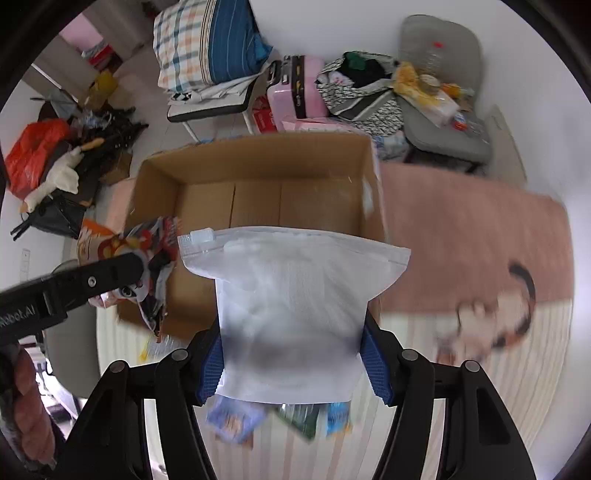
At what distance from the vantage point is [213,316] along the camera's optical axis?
0.319 metres

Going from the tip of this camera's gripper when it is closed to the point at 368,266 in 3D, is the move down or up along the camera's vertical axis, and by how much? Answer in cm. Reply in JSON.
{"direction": "up", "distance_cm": 3.0}

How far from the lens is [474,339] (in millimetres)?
263

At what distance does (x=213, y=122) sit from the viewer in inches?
49.31

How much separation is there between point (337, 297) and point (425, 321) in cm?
27.2

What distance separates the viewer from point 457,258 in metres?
0.292

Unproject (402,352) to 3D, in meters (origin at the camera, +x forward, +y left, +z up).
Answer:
(0.073, -0.041, -0.038)

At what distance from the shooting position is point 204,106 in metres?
0.765

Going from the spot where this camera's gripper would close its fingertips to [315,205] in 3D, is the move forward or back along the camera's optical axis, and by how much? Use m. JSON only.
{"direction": "forward", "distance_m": 0.200}

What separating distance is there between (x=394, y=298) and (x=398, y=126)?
2.291 ft

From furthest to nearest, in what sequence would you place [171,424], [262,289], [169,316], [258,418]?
[169,316] > [258,418] > [262,289] > [171,424]

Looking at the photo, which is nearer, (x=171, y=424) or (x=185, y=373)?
(x=171, y=424)

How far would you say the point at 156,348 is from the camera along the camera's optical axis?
1.104 feet

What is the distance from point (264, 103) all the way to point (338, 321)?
3.865ft

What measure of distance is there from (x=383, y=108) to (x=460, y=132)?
310 mm

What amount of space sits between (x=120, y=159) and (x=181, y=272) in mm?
1565

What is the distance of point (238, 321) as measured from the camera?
9.6cm

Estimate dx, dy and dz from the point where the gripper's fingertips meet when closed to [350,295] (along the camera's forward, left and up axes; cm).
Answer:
(-3.3, -2.3, 1.7)

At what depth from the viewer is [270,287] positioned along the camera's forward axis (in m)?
0.095

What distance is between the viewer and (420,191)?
1.049 ft

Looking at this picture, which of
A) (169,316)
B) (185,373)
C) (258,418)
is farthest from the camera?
(169,316)

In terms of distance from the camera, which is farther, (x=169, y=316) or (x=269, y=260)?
(x=169, y=316)

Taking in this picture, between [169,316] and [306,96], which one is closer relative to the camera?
[169,316]

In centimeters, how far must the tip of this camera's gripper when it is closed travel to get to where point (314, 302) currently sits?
3.9

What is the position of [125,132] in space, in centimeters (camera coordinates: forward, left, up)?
(119.3, 127.4, 89.9)

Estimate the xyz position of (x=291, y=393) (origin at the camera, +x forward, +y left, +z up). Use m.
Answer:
(0.100, 0.001, -0.072)

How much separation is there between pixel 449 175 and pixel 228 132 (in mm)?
1268
